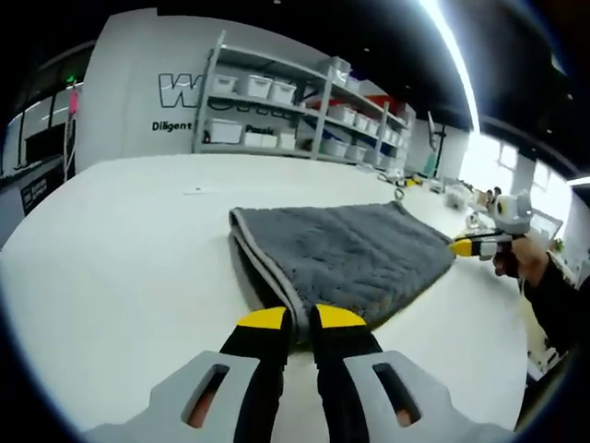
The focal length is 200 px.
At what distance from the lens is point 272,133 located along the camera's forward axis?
2.548m

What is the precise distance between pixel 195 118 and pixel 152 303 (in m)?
2.520

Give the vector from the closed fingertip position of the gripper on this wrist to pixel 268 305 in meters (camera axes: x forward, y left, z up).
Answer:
(0.015, 0.020, -0.014)

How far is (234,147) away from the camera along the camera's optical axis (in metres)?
2.016

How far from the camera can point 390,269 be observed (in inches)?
6.99

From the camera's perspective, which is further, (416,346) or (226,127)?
(226,127)

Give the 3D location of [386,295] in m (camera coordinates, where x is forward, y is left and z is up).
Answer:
(0.146, -0.075, -0.064)

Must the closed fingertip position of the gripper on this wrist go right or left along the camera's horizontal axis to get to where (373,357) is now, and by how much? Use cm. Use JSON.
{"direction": "right", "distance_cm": 3.1}

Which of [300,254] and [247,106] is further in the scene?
[247,106]

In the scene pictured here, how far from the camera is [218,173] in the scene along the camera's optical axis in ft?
1.596

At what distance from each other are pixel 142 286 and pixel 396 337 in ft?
0.695

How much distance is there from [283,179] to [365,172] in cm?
86.8

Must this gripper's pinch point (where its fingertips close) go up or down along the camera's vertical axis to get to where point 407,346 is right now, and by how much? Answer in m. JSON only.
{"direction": "down", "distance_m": 0.048}

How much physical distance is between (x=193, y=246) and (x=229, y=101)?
2.498 m

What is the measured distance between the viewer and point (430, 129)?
4.854 ft

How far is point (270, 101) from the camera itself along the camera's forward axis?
179.6cm

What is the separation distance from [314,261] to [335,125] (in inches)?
125.56

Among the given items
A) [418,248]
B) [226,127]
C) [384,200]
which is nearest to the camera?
[418,248]

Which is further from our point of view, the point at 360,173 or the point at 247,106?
the point at 247,106

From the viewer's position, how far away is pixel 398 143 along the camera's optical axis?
361.2 centimetres

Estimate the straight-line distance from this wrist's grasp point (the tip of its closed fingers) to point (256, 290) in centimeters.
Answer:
4.3

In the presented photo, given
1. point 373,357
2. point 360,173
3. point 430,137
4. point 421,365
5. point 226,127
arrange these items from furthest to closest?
point 226,127
point 430,137
point 360,173
point 421,365
point 373,357

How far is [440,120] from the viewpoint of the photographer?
364.0 cm

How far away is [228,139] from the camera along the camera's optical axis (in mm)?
2002

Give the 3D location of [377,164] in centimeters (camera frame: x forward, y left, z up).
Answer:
(339.8, -150.4, 107.3)

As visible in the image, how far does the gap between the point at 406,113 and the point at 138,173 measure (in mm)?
4912

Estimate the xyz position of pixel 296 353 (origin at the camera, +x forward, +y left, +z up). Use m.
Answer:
(0.105, 0.001, -0.085)
